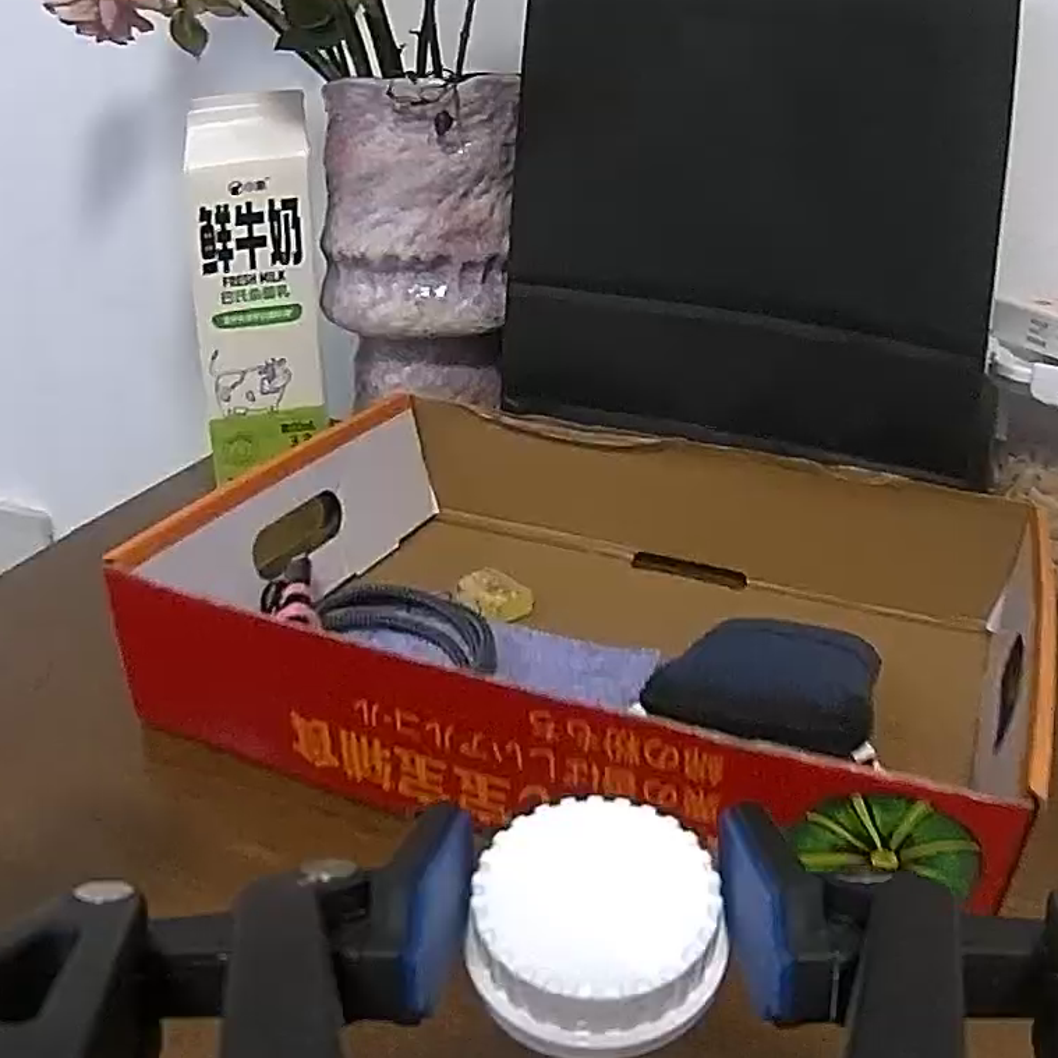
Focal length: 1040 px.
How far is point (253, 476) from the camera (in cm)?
43.2
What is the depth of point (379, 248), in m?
0.54
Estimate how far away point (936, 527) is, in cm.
46.1
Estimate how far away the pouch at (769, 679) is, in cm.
34.0
